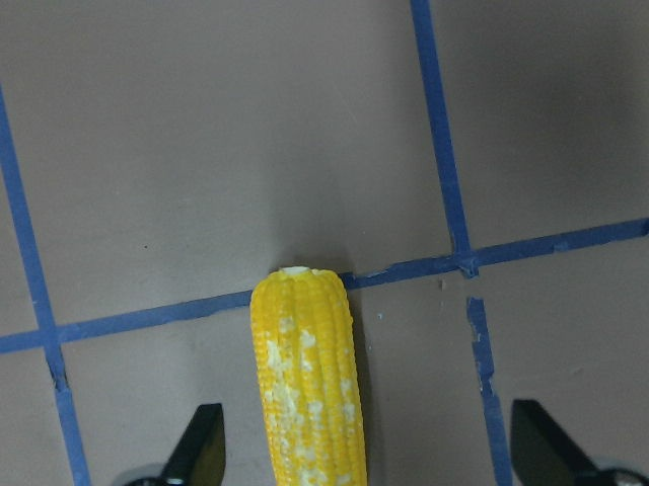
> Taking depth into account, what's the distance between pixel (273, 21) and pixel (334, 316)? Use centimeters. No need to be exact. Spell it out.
Sixteen centimetres
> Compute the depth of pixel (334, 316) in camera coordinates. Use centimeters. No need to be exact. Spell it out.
Twenty-two centimetres
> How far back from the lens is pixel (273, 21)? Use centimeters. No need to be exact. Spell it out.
Twenty-five centimetres
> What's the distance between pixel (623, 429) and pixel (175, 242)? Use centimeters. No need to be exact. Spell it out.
Twenty-seven centimetres
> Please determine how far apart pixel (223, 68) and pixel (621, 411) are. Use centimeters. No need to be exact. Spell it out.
Twenty-nine centimetres
